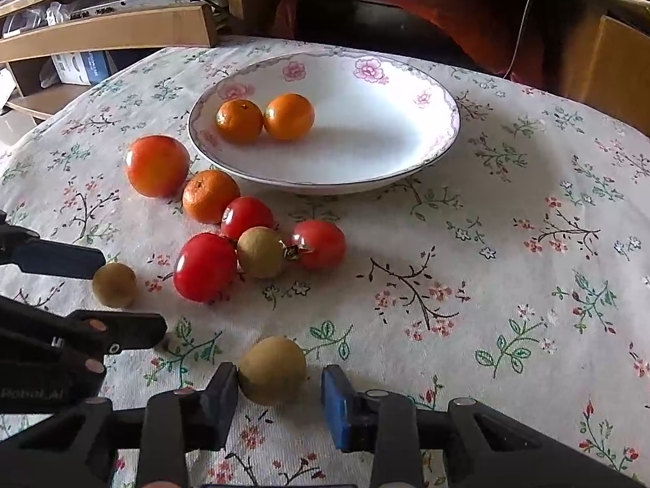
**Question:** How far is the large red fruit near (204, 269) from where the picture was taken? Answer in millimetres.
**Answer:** 189 mm

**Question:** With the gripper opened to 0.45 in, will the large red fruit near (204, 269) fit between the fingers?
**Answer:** no

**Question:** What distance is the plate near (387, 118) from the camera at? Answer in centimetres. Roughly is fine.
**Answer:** 27 cm

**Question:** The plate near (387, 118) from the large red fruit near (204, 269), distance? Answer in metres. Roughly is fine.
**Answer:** 0.18 m

